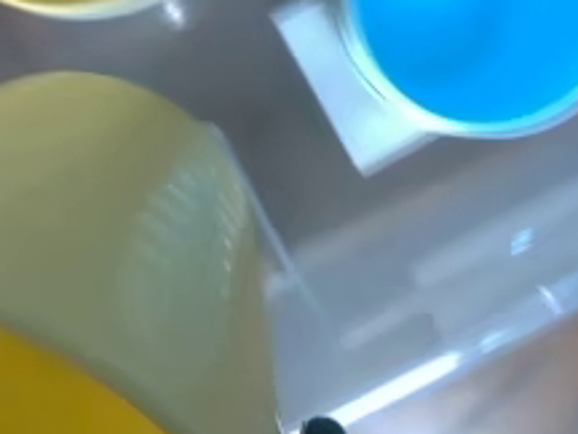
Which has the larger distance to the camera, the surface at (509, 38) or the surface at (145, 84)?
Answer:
surface at (145, 84)
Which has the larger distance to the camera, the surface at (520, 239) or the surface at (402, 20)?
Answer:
surface at (520, 239)
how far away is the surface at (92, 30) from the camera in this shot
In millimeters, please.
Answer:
345
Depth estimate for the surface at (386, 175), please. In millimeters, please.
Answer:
355
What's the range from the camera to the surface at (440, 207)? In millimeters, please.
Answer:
358
